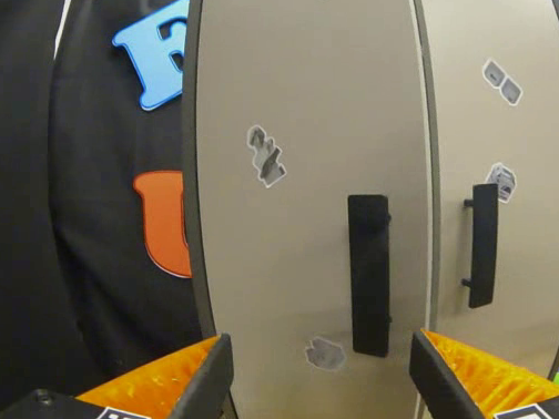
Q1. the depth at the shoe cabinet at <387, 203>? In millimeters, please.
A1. 267 mm

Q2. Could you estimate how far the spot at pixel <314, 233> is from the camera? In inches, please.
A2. 12.1 in

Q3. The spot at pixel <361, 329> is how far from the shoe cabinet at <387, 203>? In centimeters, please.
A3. 13.1 cm

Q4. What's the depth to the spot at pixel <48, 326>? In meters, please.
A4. 0.752 m

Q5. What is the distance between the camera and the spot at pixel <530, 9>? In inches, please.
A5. 10.7 in

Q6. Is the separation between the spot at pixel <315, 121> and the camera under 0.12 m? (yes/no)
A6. No

